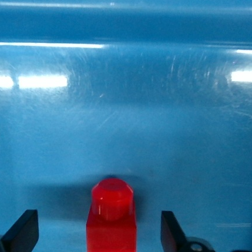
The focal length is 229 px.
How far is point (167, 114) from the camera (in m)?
0.15
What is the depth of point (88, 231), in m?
0.14
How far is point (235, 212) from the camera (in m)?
0.16
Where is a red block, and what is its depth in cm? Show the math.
Position in the image: (111, 243)
Opposite edges: (86, 226), (136, 226)
Size in pixels = 136 − 86 = 50 px
Real size ≈ 3.0 cm
Depth = focal length × real size / size in pixels = 229 × 3.0 / 50 = 13.7 cm
